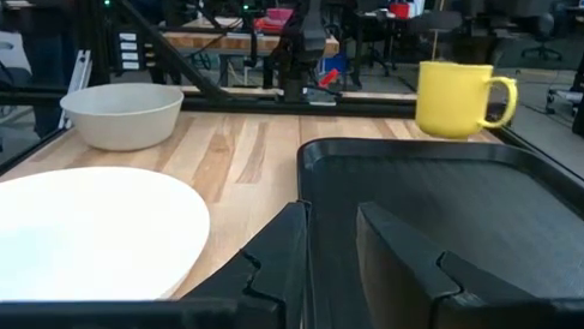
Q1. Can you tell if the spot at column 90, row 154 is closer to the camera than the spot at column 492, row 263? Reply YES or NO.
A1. NO

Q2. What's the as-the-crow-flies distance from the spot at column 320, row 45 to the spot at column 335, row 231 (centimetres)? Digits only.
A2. 40.5

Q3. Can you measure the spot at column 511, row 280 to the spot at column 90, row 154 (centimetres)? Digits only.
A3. 53.1

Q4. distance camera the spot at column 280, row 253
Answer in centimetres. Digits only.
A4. 7.5

